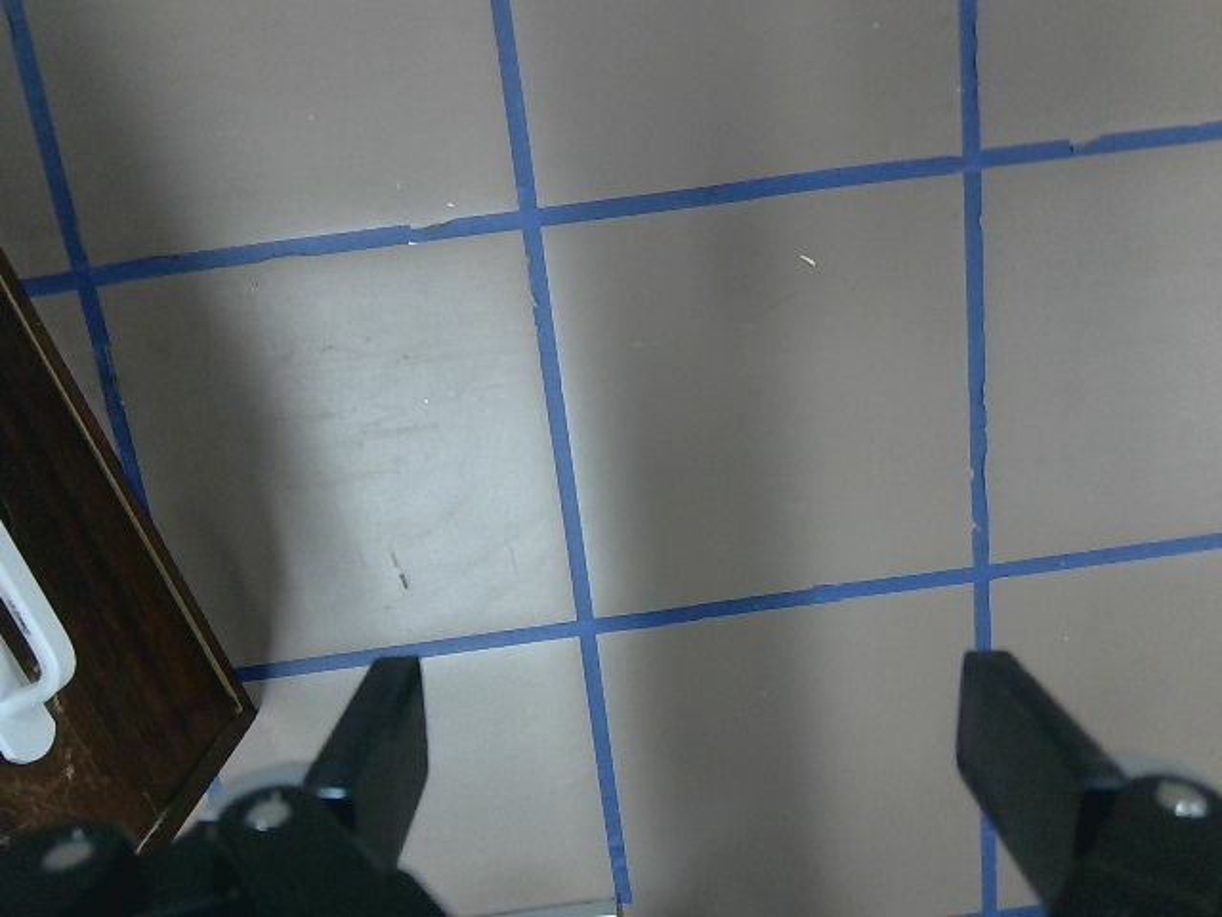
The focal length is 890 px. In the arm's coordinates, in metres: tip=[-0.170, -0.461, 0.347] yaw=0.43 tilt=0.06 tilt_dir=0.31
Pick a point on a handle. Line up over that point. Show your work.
Handle: pixel (27, 726)
Going straight down, the gripper lands at: (623, 393)
Gap right in the picture ≈ -0.243 m
Gap up in the picture ≈ -0.102 m
Picture right, in the arm's axes = (cos(yaw), sin(yaw)) = (cos(0.43), sin(0.43)) = (0.909, 0.417)
Picture up, in the arm's axes = (-sin(yaw), cos(yaw)) = (-0.417, 0.909)
Move = gap right × picture right + gap up × picture up = -0.243 × (0.909, 0.417) + (-0.102) × (-0.417, 0.909) = (-0.178, -0.194) m
Goal = tip + move = (-0.170, -0.461) + (-0.178, -0.194) = (-0.348, -0.655) m
Length of the move = √((-0.178)² + (-0.194)²) = 0.263 m
Lined up before the move (within 0.02 m)? 0.263 ≥ 0.02, so no
